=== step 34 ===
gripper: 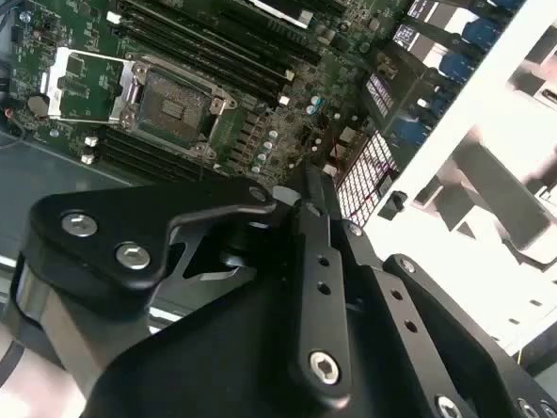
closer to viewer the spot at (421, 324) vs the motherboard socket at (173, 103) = The spot at (421, 324)
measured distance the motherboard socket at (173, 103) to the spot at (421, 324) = 0.309 m
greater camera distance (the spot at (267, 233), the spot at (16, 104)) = The spot at (16, 104)
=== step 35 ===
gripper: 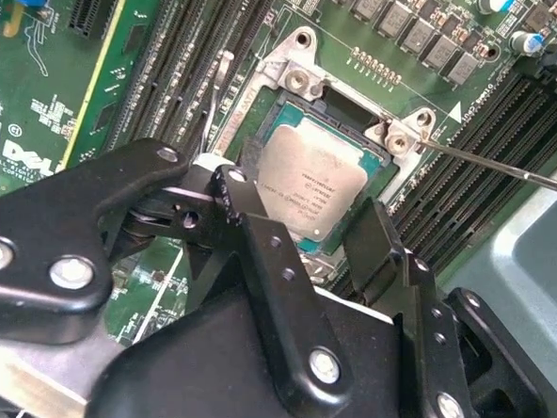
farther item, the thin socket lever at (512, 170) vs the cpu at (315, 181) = The cpu
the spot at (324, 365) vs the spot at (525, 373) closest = The spot at (324, 365)
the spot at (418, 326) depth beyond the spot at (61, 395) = 0.031 m
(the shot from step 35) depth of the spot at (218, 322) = 0.067 m
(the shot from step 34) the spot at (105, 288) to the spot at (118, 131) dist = 0.330 m
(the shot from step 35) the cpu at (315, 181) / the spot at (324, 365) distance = 0.099 m
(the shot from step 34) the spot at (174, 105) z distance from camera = 0.340 m
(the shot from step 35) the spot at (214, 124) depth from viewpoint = 0.149 m
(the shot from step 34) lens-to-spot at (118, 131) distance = 0.358 m
